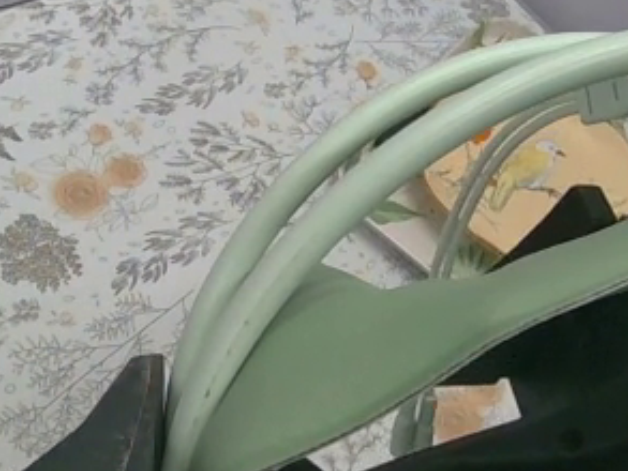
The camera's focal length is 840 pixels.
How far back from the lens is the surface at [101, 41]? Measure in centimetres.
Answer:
Roughly 68.1 centimetres.
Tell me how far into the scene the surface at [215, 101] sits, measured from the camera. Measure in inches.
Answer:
Roughly 27.1 inches.
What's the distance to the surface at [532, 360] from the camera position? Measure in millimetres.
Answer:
Roughly 349 millimetres.
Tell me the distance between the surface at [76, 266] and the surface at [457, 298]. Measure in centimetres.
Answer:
Roughly 49.3 centimetres.
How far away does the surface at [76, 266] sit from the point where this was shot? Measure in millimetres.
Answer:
Roughly 569 millimetres.
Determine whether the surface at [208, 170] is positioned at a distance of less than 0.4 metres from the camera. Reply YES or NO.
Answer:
NO.
